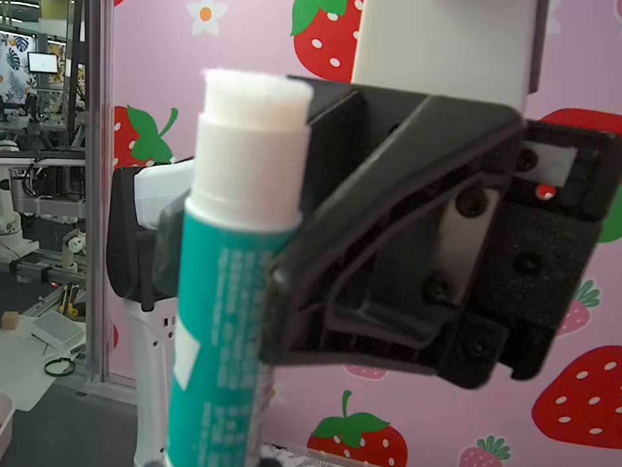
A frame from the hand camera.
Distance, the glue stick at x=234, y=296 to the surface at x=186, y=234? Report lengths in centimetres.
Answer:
1.3
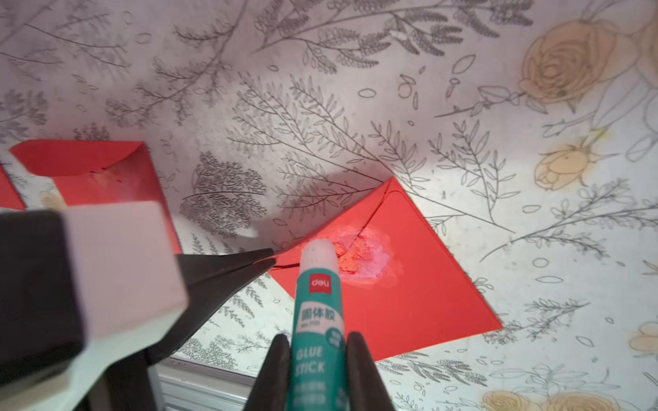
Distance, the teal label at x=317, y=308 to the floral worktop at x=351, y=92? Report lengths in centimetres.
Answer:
8.9
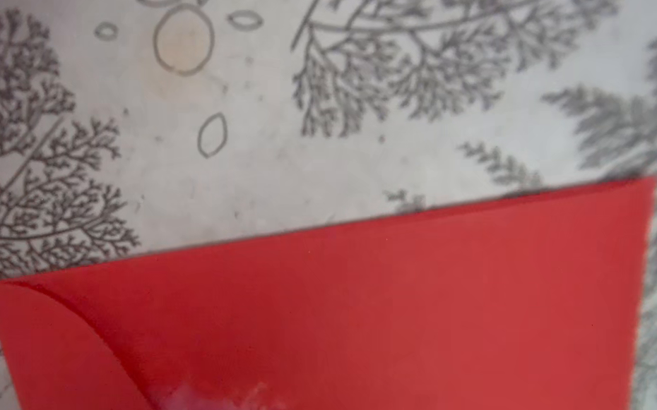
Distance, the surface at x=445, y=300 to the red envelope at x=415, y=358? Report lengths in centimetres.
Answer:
1.0
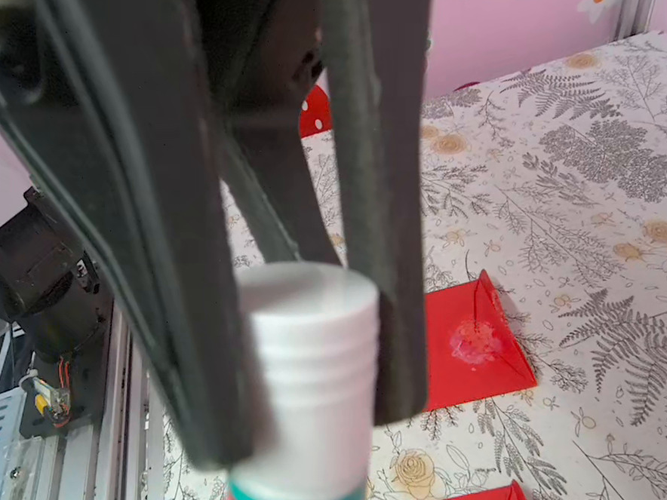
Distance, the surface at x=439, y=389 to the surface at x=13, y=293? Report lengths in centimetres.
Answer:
35.1
